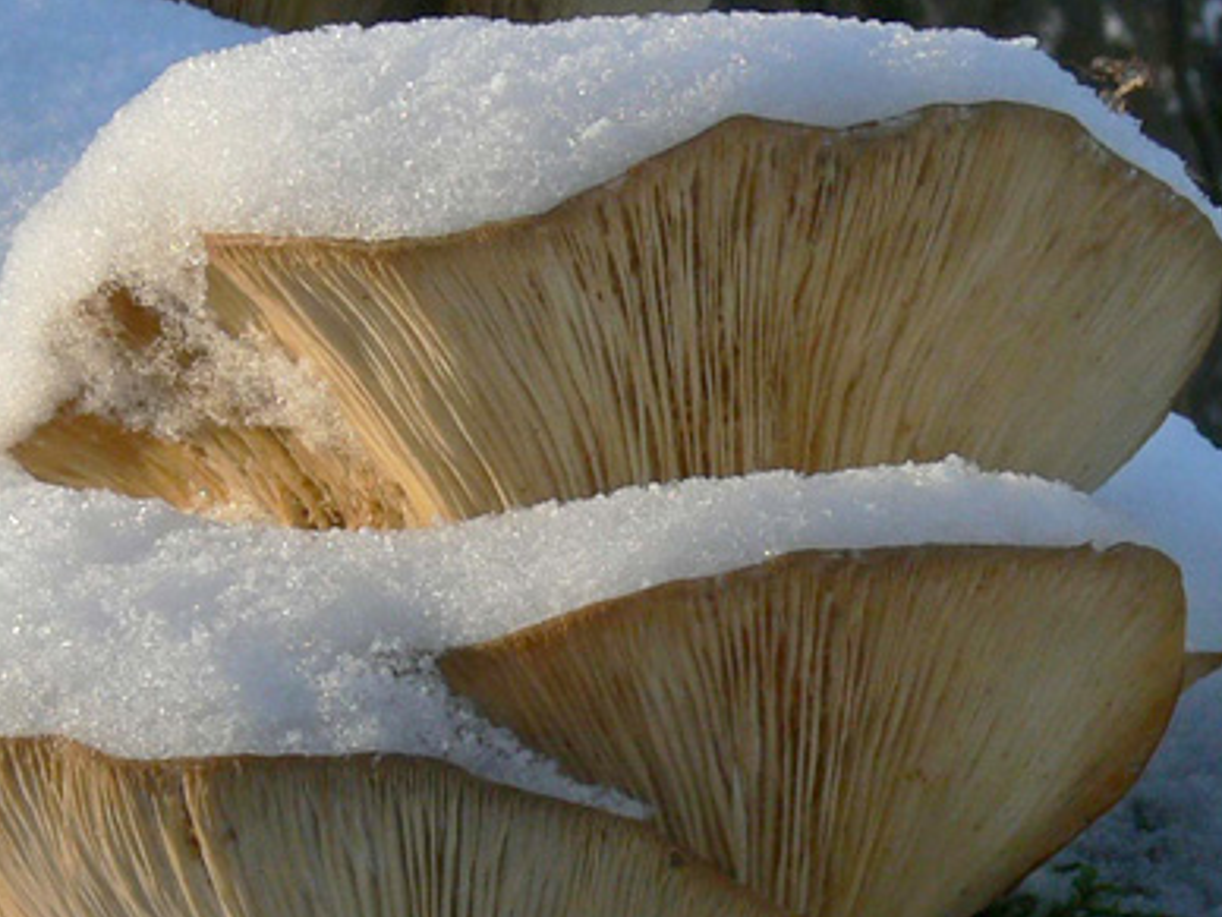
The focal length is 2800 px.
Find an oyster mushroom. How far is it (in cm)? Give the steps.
Location: (861, 716)
Edge pixels: (464, 697), (1170, 710)
Apparent span = sqrt((1170 - 464)^2 + (710 - 697)^2) = 706 px
True span ≈ 8.0 cm
Distance = focal length * true span / apparent span = 2800 * 8.0 / 706 = 31.7 cm
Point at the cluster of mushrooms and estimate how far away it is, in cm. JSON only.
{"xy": [792, 723], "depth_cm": 31.6}
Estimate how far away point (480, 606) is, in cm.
29.8
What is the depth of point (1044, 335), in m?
0.33
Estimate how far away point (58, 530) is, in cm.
32.0
